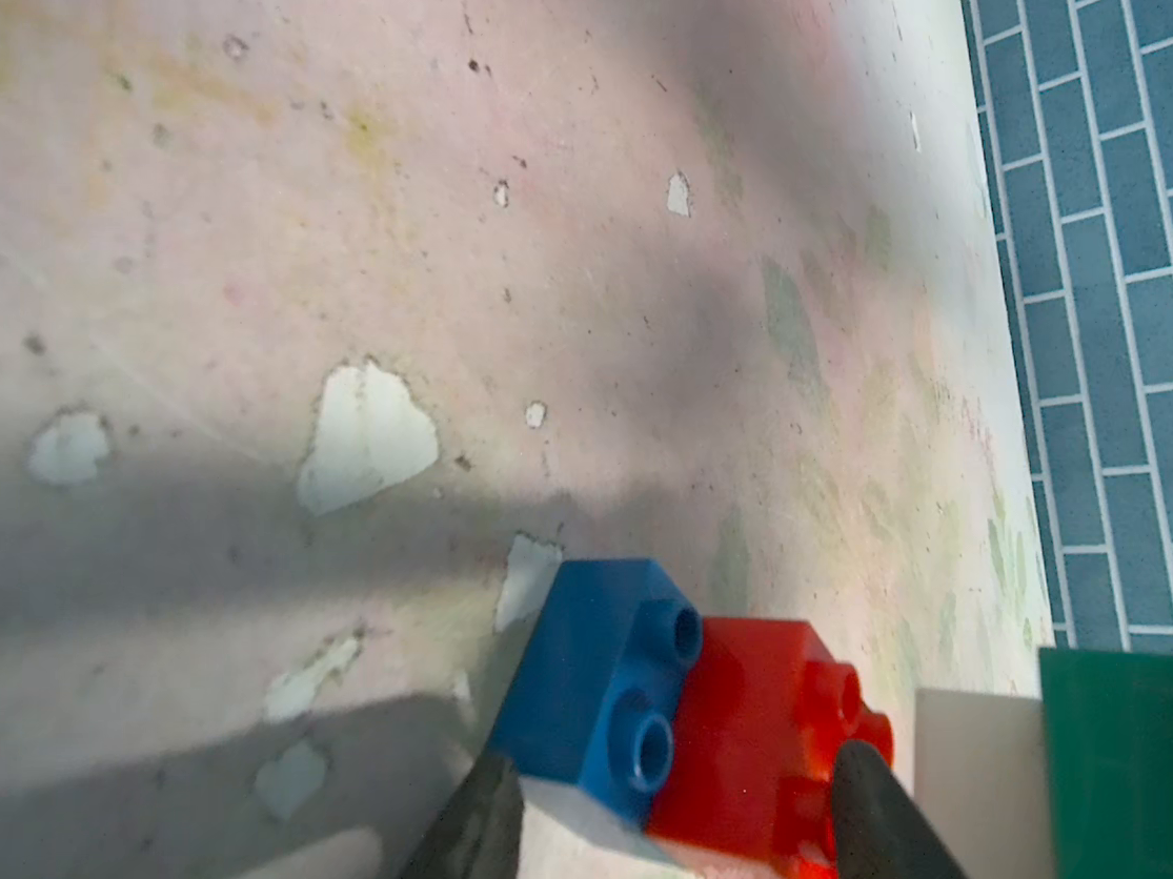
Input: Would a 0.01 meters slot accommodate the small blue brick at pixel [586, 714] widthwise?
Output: no
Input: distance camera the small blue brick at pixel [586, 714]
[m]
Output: 0.093 meters
